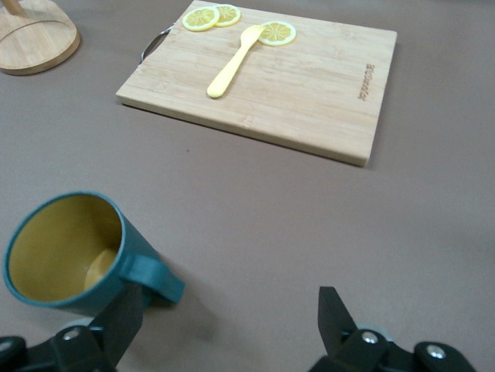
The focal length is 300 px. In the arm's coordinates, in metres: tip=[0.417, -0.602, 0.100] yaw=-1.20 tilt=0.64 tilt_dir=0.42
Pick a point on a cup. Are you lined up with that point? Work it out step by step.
Cup: pixel (73, 255)
Going straight down, the gripper lands at: (245, 328)
Gap right in the picture ≈ -0.149 m
Gap up in the picture ≈ 0.058 m
Picture right, in the arm's axes = (cos(yaw), sin(yaw)) = (cos(-1.20), sin(-1.20)) = (0.362, -0.932)
Picture up, in the arm's axes = (-sin(yaw), cos(yaw)) = (0.932, 0.362)
Move = gap right × picture right + gap up × picture up = -0.149 × (0.362, -0.932) + 0.058 × (0.932, 0.362) = (0.000, 0.160) m
New position = tip + move = (0.417, -0.602) + (0.000, 0.160) = (0.417, -0.442) m
Distance to move = √(0.000² + 0.160²) = 0.160 m
Lined up (within 0.02 m)? 0.160 ≥ 0.02, so no
